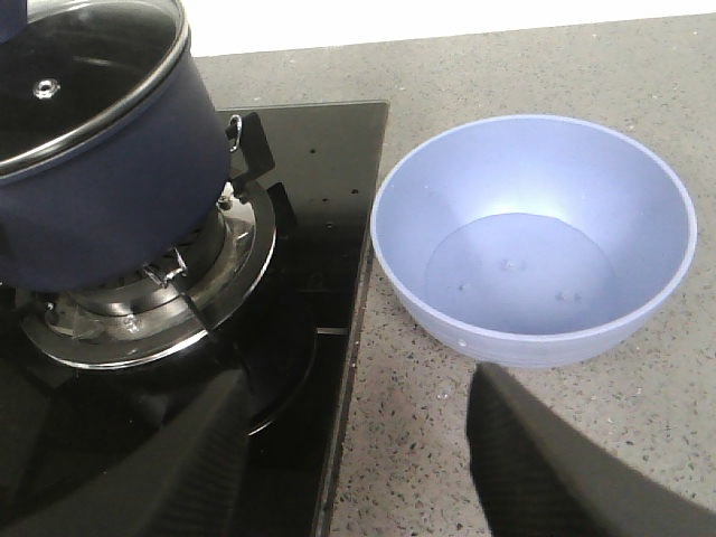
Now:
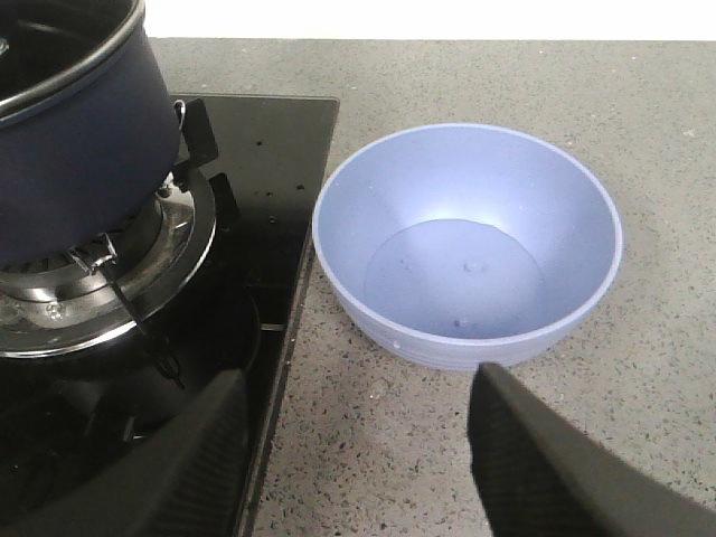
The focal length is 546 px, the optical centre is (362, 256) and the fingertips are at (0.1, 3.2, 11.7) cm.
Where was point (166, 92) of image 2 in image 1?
[215, 114]
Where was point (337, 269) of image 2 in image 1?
[397, 270]
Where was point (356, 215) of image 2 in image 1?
[413, 215]
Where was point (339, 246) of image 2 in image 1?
[398, 247]
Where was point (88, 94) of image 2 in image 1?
[142, 122]
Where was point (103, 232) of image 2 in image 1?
[172, 246]
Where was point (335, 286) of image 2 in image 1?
[396, 287]
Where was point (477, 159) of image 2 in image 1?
[534, 150]
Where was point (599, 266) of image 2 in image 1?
[673, 254]
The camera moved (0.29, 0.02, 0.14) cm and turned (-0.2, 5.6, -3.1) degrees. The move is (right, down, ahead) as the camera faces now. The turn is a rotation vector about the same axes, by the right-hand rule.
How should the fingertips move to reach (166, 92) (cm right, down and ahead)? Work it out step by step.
In image 1: (215, 114)
Lens distortion: small
Without the rotation = (215, 114) rotated by (0.2, -5.6, 3.1) degrees = (164, 98)
Shift in y = 98 - 92 = 6 px, too small to triangulate
Estimated depth ≈ 30.4 cm
Right of the camera = (x - centre x) · depth / focal length = (166 - 362) · 30.4 / 546 = -10.9 cm
Down from the camera = (y - centre y) · depth / focal length = (92 - 256) · 30.4 / 546 = -9.1 cm
Offset = (right, down, depth) - fingertips = (-10.9, -9.1, 30.4) - (0.1, 3.2, 11.7) = (-11.0, -12.3, 18.7) cm
Would closing now pinch that exact spot? no
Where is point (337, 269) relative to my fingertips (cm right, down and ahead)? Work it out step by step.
In image 1: (397, 270)
Lens distortion: small
Without the rotation = (397, 270) rotated by (0.2, -5.6, 3.1) degrees = (343, 269)
Shift in x = 343 - 337 = 6 px, too small to triangulate
Estimated depth ≈ 28.8 cm
Right of the camera = (x - centre x) · depth / focal length = (337 - 362) · 28.8 / 546 = -1.3 cm
Down from the camera = (y - centre y) · depth / focal length = (269 - 256) · 28.8 / 546 = 0.7 cm
Offset = (right, down, depth) - fingertips = (-1.3, 0.7, 28.8) - (0.1, 3.2, 11.7) = (-1.4, -2.5, 17.1) cm
Would closing now pinch that exact spot? no
